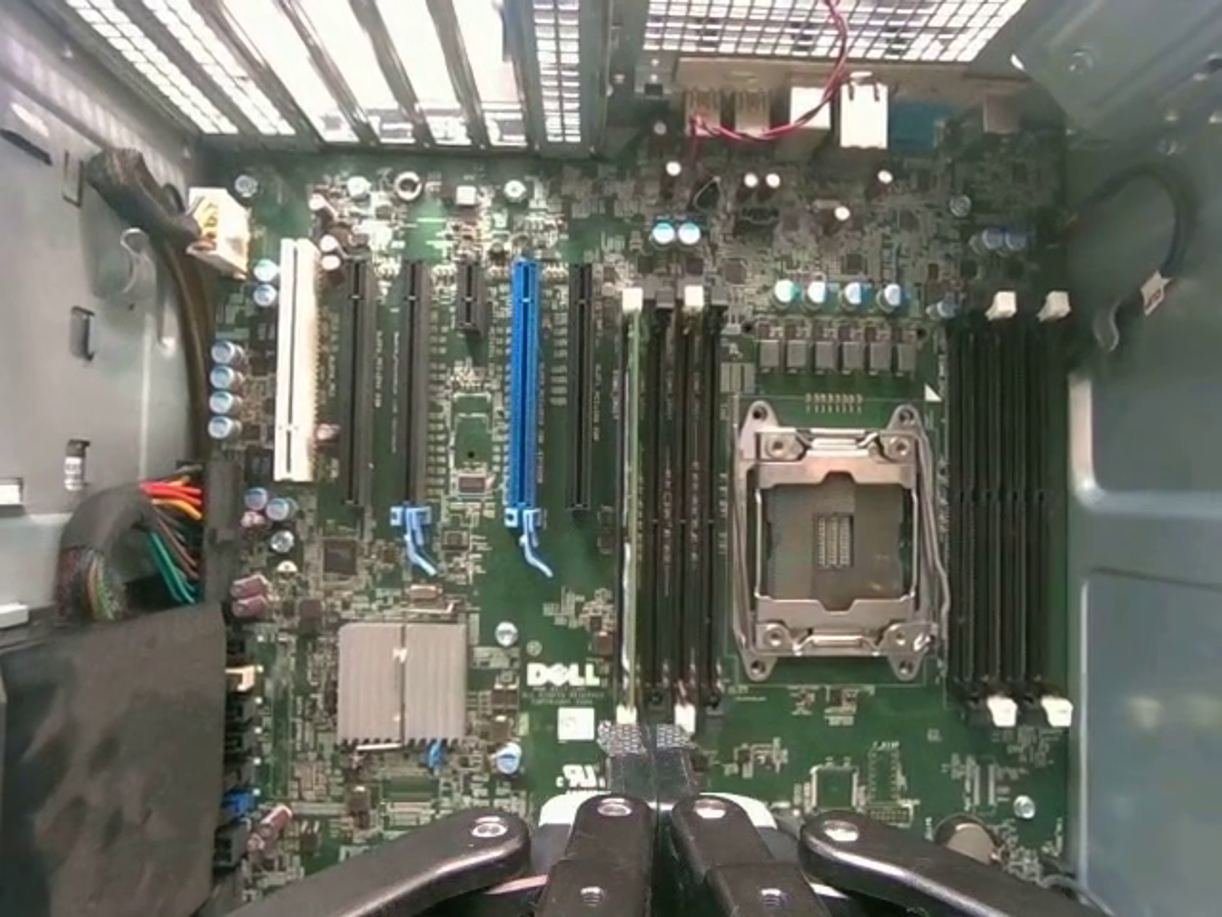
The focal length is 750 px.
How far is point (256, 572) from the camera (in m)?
0.275
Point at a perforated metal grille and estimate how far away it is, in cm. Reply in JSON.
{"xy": [888, 29], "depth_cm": 23.5}
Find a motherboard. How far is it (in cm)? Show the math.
Position in the image: (669, 434)
Edges: (243, 516), (1058, 496)
Size in the image = √((1058 − 243)² + (516 − 496)²) = 815 px
True size ≈ 30.2 cm
Depth = focal length × true size ÷ size in the image = 750 × 30.2 ÷ 815 = 27.8 cm
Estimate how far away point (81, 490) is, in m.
0.218
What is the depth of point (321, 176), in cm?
28.1
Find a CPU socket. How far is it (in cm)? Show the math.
Position in the image: (833, 545)
Edges: (835, 428), (835, 656)
Size in the image = 656 − 428 = 228 px
True size ≈ 8.4 cm
Depth = focal length × true size ÷ size in the image = 750 × 8.4 ÷ 228 = 27.6 cm
